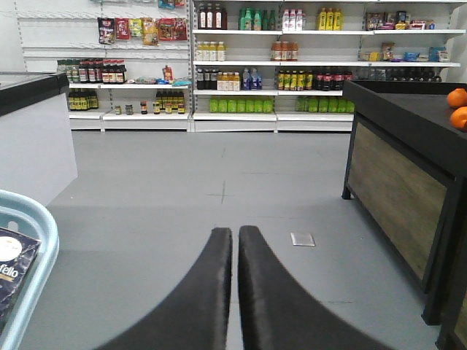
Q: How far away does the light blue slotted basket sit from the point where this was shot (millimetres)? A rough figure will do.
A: 327 millimetres.
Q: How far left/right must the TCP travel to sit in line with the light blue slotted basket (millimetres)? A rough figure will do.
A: 187 millimetres left.
